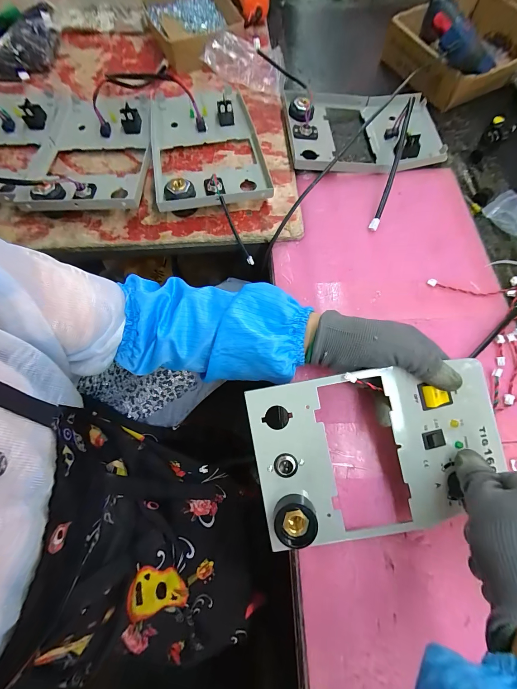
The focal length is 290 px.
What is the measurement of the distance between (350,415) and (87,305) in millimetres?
286

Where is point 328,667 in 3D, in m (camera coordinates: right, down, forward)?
(0.059, 0.273, 0.241)

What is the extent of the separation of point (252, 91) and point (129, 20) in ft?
0.986

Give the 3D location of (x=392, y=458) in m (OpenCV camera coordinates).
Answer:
(0.124, 0.106, 0.265)

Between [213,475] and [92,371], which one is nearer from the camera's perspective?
[92,371]

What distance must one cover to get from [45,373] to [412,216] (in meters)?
0.472

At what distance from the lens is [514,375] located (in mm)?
318

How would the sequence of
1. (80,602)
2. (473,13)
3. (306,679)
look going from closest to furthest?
(306,679), (80,602), (473,13)

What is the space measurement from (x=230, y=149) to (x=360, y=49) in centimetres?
43.7

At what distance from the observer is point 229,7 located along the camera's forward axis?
0.484 m

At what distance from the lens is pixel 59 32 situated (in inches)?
19.98

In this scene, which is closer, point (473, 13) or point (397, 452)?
point (397, 452)

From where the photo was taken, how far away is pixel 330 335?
27.2cm

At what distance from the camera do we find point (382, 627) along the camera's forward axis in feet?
0.804

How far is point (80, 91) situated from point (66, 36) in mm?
155

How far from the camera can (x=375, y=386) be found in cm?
27.0

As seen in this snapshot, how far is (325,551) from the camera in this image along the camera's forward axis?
0.877 ft

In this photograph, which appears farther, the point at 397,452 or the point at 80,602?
the point at 80,602

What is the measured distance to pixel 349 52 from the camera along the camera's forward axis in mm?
593

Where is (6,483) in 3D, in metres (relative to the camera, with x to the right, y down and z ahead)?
(-0.155, 0.085, 0.176)

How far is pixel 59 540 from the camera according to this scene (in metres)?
0.216

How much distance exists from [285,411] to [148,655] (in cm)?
90.0

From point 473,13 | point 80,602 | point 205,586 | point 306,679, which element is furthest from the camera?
point 473,13
